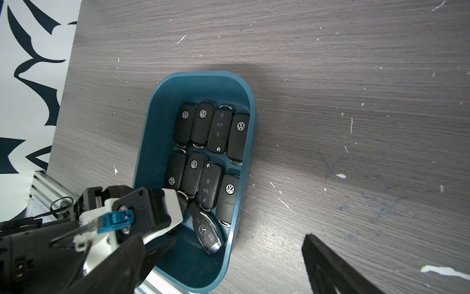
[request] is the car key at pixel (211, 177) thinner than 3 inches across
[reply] Yes
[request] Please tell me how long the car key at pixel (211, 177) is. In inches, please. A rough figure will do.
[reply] 3 inches
